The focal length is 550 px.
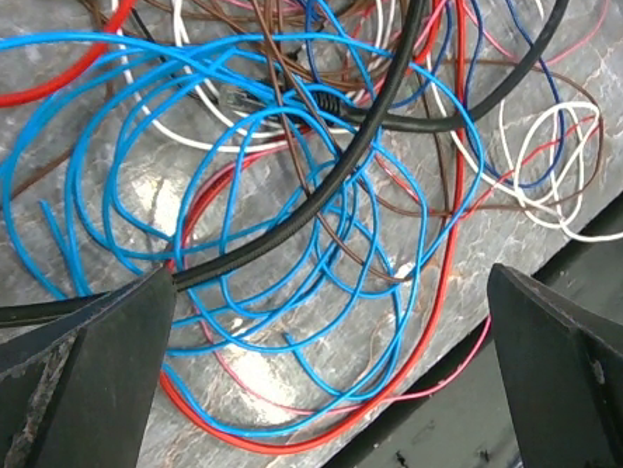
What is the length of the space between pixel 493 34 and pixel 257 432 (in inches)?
8.32

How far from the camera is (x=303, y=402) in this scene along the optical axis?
0.212 metres

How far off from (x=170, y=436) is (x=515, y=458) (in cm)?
17.1

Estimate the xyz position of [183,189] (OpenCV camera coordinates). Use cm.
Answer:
(-4.3, -1.5, 18.8)

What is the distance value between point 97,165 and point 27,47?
40 millimetres

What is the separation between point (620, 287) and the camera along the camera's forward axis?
0.311 meters

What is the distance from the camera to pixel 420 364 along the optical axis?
0.786ft

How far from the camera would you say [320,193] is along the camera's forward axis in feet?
0.602

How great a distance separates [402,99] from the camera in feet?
0.769

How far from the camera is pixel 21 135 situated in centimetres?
15.2

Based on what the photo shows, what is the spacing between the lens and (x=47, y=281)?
6.52 inches

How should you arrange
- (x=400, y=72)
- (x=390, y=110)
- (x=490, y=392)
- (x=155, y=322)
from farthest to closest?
(x=490, y=392) > (x=390, y=110) > (x=400, y=72) > (x=155, y=322)

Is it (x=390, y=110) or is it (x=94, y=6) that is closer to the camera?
(x=94, y=6)

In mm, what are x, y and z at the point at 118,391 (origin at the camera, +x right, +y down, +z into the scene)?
(-40, 32, 116)

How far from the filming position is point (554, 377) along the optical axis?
103 millimetres

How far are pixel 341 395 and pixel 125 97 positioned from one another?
13.4cm

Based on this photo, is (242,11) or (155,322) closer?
(155,322)

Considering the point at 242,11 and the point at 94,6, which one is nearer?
the point at 94,6

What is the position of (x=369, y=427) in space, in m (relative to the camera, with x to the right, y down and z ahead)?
(0.024, 0.080, 0.230)

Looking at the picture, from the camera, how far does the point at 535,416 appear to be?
0.114 meters

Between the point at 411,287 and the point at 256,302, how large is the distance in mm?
64

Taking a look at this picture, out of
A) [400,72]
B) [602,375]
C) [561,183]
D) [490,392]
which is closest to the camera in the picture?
[602,375]

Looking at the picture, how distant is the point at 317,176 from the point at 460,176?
73 mm
